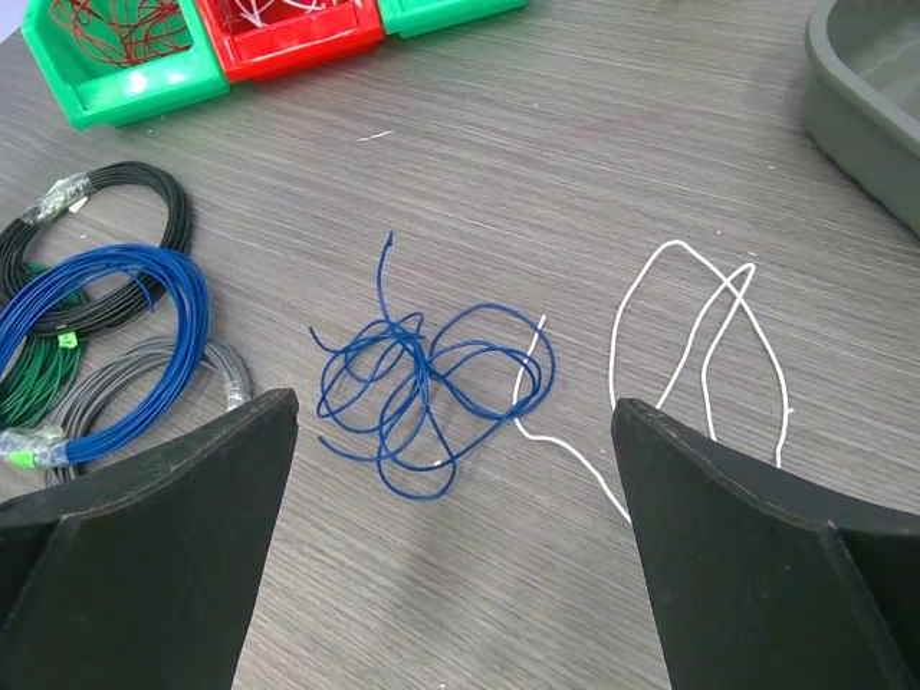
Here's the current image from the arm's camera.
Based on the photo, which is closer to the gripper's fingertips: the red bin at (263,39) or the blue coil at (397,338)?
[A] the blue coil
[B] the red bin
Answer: A
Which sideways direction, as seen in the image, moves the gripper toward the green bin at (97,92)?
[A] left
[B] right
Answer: A
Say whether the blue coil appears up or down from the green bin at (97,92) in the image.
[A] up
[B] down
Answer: B
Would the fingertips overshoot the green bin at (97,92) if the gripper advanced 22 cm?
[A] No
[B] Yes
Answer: A
